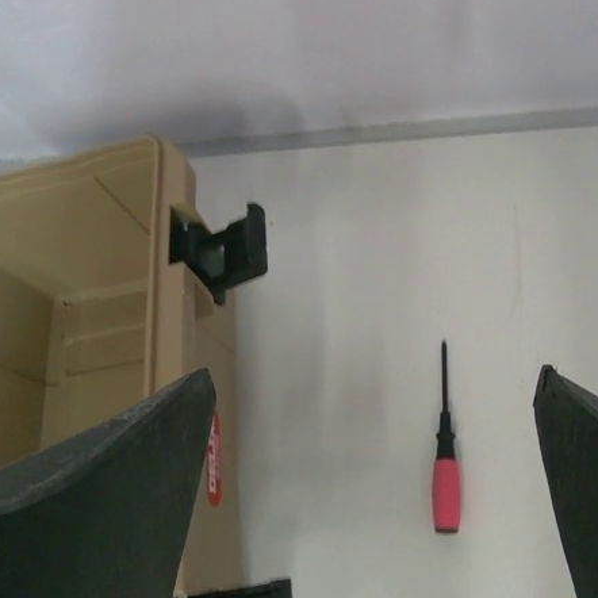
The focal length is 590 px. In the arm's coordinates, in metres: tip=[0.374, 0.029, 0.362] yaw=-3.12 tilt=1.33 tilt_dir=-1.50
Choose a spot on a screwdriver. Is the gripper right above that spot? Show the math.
Screwdriver: pixel (445, 460)
Going straight down, the gripper lands at: (454, 517)
Error right in the picture ≈ -0.005 m
Error up in the picture ≈ 0.043 m
Picture right, in the arm's axes = (cos(yaw), sin(yaw)) = (cos(-3.12), sin(-3.12)) = (-1.000, -0.022)
Picture up, in the arm's axes = (-sin(yaw), cos(yaw)) = (0.022, -1.000)
Move = error right × picture right + error up × picture up = -0.005 × (-1.000, -0.022) + 0.043 × (0.022, -1.000) = (0.006, -0.043) m
Target = tip + move = (0.374, 0.029) + (0.006, -0.043) = (0.380, -0.014) m
Length of the move = √(0.006² + (-0.043)²) = 0.043 m
Lined up (within 0.02 m)? 0.043 ≥ 0.02, so no
